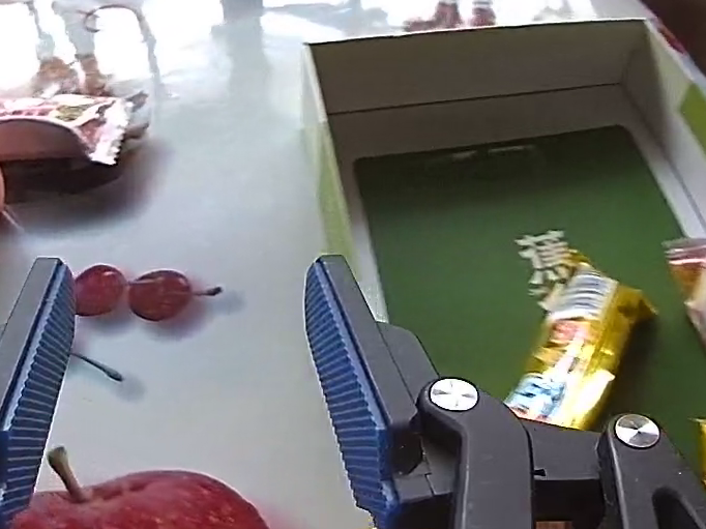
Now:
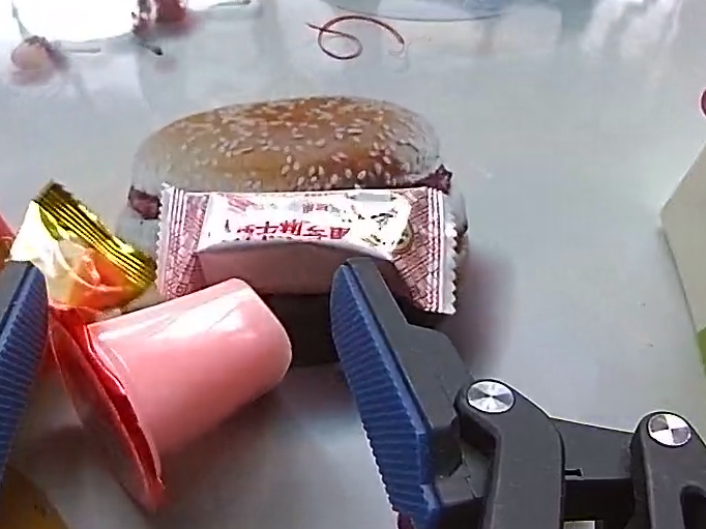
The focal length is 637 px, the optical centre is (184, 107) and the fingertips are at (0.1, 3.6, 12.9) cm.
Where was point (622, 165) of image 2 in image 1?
[284, 91]
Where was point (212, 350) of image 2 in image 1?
out of view
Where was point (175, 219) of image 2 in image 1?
out of view
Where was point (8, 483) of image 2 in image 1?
out of view
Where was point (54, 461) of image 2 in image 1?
out of view
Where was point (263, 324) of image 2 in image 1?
out of view
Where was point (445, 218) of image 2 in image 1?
[120, 114]
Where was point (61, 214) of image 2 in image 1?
out of view
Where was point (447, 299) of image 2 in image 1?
[108, 155]
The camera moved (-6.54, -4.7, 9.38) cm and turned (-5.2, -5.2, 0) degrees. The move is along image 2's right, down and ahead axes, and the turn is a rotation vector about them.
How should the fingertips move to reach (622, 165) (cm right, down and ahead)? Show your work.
Same point in image 1: (284, 91)
Lens distortion: too large to triangulate
Estimated depth: about 15.4 cm
Right of the camera: about 12.9 cm
Down from the camera: about 1.7 cm
From the fingertips = (right, down, depth) - fingertips = (12.9, 1.7, 15.4) - (0.1, 3.6, 12.9) = (12.8, -1.9, 2.5) cm
Between the fingers? no
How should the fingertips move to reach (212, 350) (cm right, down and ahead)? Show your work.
Same point in image 1: out of view, so can't triangulate
Estimated depth: about 11.7 cm
Right of the camera: about 0.6 cm
Down from the camera: about 4.7 cm
From the fingertips = (right, down, depth) - fingertips = (0.6, 4.7, 11.7) - (0.1, 3.6, 12.9) = (0.5, 1.1, -1.2) cm
Between the fingers? yes
